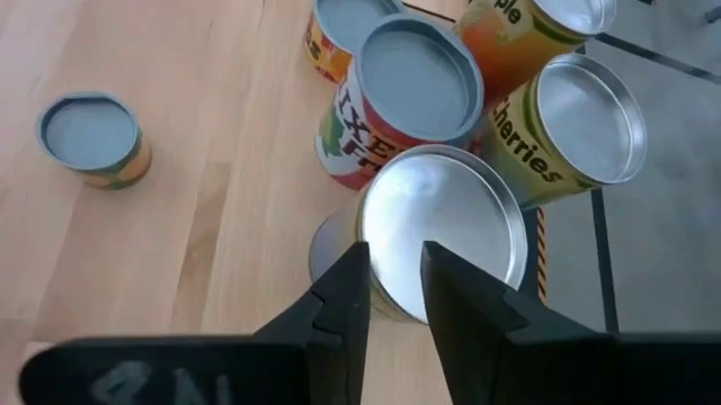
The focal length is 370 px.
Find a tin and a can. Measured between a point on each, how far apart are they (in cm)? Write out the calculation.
Tin: pixel (564, 146), depth ≈ 16.5 cm
Can: pixel (91, 138), depth ≈ 27.6 cm
Gap across the image ≈ 29.9 cm
Depth gap = 27.6 − 16.5 = 11.1 cm
Straight-line distance = √(gap across the image² + depth gap²) = √(29.9² + 11.1²) = 31.9 cm
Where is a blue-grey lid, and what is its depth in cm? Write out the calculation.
Pixel: (417, 69)
Opposite edges: (361, 49), (480, 109)
Size in pixels = √((480 − 361)² + (109 − 49)²) = 133 px
Actual size ≈ 6.2 cm
Distance from the camera = focal length × actual size / size in pixels = 370 × 6.2 / 133 = 17.2 cm
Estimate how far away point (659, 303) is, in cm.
174.5
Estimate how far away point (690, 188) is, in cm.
202.8
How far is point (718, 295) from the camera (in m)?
1.89
